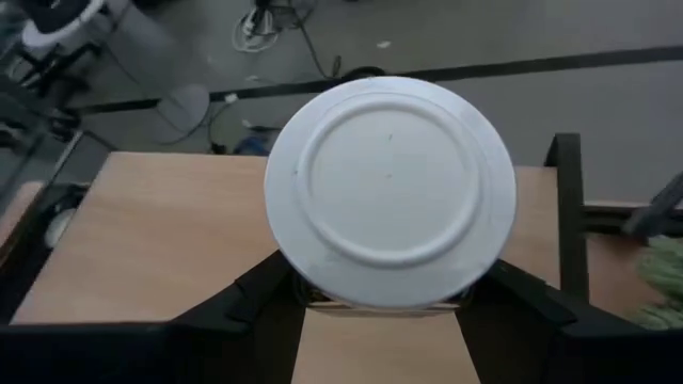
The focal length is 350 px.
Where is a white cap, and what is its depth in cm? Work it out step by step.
Location: (390, 174)
Edge pixels: (266, 193), (514, 193)
Span in pixels = 514 − 266 = 248 px
Actual span ≈ 4.5 cm
Distance = focal length × actual span ÷ span in pixels = 350 × 4.5 ÷ 248 = 6.4 cm
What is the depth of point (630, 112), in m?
1.207
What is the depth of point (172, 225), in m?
0.282
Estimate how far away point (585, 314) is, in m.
0.061
